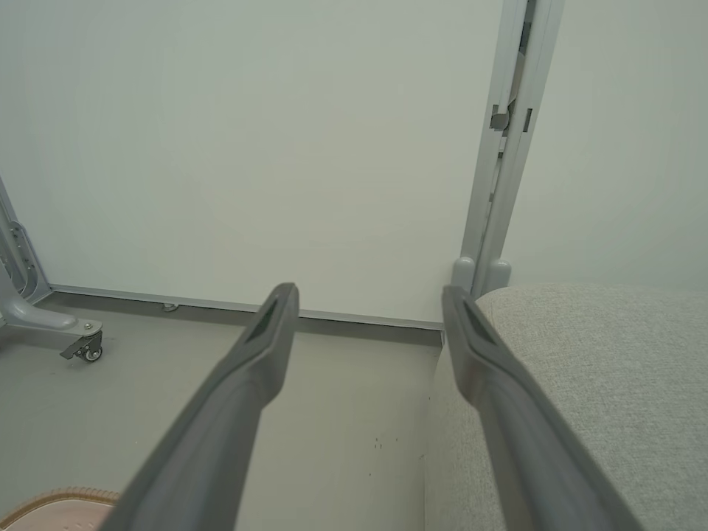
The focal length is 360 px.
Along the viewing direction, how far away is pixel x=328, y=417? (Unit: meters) 0.632
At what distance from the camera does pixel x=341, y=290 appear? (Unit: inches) 29.2
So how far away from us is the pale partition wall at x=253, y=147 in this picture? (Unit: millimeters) 628
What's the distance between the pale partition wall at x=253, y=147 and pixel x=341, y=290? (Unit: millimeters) 319
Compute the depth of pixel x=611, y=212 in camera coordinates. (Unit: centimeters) 59.7
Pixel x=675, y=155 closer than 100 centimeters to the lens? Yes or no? yes
